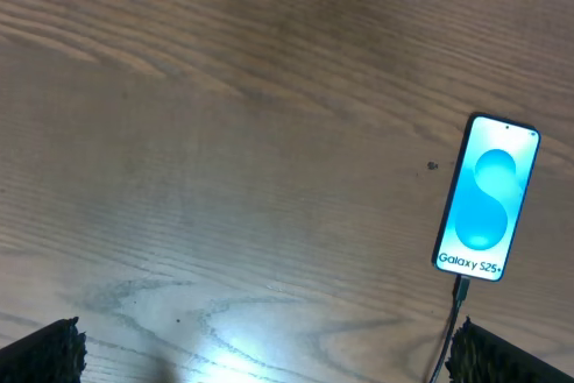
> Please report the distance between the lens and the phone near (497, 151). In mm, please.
373
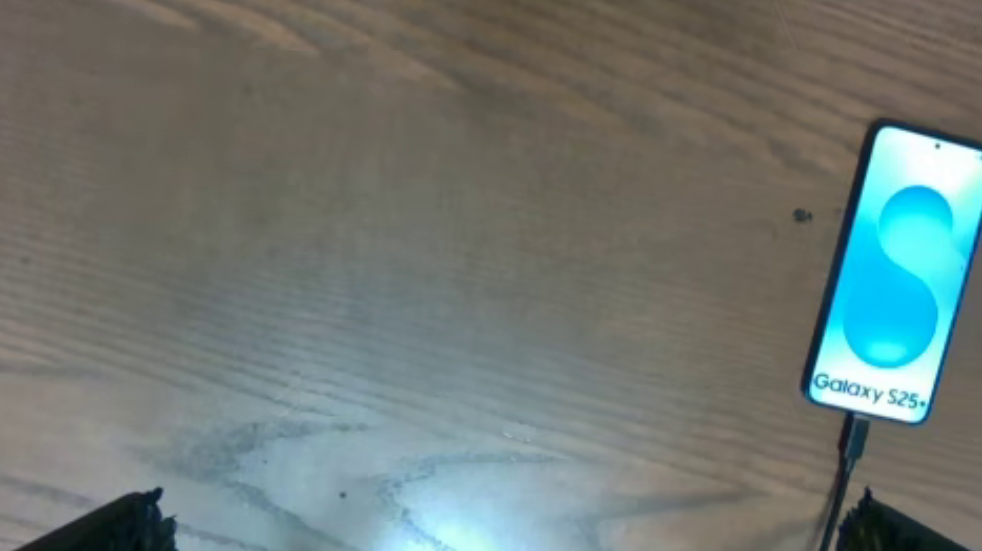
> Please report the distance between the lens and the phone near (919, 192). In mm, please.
373
